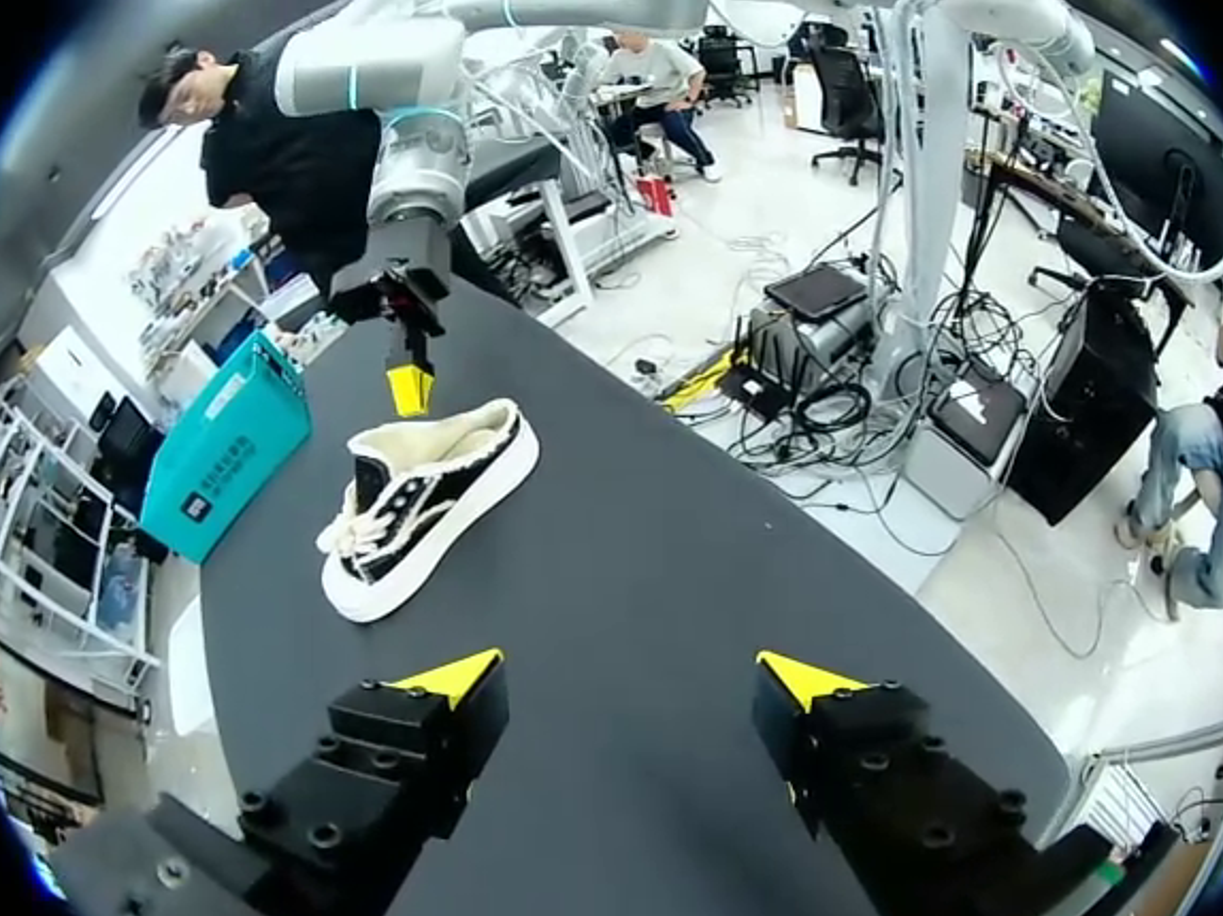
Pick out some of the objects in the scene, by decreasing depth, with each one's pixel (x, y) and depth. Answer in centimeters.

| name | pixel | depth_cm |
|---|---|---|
| red bag | [657, 192] | 188.9 |
| black and white sneaker | [416, 488] | 32.9 |

